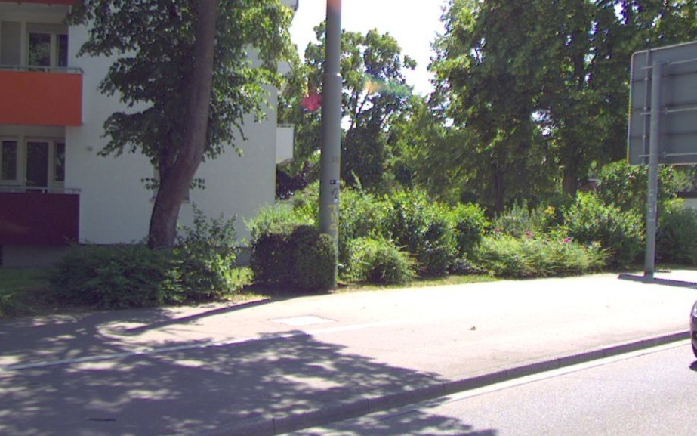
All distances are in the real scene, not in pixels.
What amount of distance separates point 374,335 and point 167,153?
4.87m

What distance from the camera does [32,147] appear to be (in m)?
17.5

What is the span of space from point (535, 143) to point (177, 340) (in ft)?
100

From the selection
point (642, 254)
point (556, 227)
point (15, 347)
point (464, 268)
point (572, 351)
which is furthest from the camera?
point (642, 254)

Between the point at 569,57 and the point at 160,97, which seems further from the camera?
the point at 569,57

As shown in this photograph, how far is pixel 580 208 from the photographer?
21456 millimetres

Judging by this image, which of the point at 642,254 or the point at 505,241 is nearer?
the point at 505,241

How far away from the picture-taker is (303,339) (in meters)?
8.18

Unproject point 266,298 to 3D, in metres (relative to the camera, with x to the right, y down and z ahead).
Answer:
(-1.26, 1.16, 11.24)

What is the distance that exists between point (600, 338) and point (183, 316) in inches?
199

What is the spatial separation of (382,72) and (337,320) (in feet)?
152

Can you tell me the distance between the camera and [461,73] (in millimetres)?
31230

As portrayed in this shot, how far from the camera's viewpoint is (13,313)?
8.89 meters

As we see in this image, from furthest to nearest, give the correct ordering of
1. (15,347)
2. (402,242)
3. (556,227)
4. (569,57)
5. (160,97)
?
(569,57), (556,227), (402,242), (160,97), (15,347)

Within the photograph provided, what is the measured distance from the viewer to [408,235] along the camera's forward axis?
52.4 ft

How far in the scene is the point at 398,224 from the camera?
633 inches

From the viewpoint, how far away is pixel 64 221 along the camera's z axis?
1645 centimetres

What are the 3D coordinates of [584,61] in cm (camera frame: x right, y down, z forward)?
(955, -612, 3182)

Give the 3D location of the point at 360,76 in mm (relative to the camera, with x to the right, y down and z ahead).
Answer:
(699, -8789, 48984)

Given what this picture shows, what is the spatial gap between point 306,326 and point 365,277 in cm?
590

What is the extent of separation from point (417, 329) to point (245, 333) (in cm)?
224

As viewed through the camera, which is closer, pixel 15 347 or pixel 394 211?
pixel 15 347

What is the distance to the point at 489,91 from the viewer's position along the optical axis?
3049 cm
